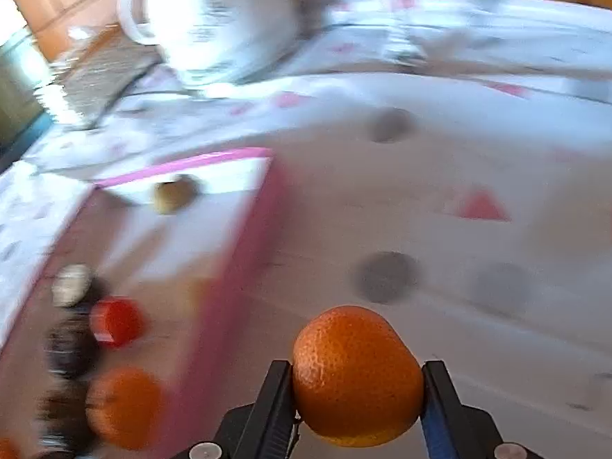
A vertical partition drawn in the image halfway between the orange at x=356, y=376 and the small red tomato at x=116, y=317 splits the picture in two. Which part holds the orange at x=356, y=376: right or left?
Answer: Right
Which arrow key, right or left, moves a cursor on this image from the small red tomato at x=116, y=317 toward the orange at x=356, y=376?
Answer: Right
